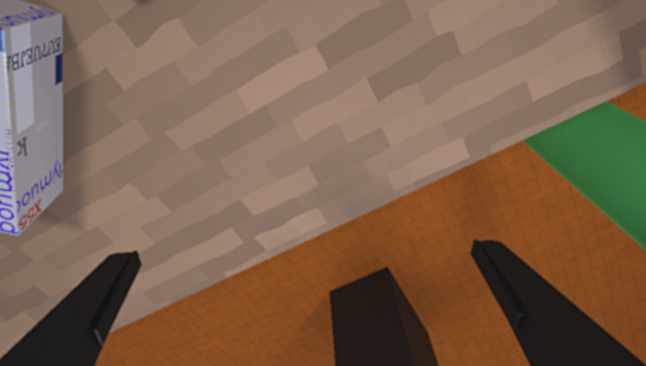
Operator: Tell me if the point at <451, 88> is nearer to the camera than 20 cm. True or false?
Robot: false
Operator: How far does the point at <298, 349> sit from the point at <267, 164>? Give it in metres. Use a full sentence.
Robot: In the real scene, the point at <267, 164> and the point at <298, 349> are separated by 1.591 m, point to point.
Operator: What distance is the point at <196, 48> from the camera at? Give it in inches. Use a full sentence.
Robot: Along the camera's viewing axis, the point at <196, 48> is 10.2 in out.
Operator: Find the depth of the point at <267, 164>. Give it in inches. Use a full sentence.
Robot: From where the picture was taken, the point at <267, 164> is about 11.8 in away.
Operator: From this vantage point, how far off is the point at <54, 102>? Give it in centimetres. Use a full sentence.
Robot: In this image, the depth of the point at <54, 102> is roughly 25.9 cm.
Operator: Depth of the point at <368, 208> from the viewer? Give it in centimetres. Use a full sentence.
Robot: From the viewpoint of this photo, the point at <368, 208> is 32.2 cm away.
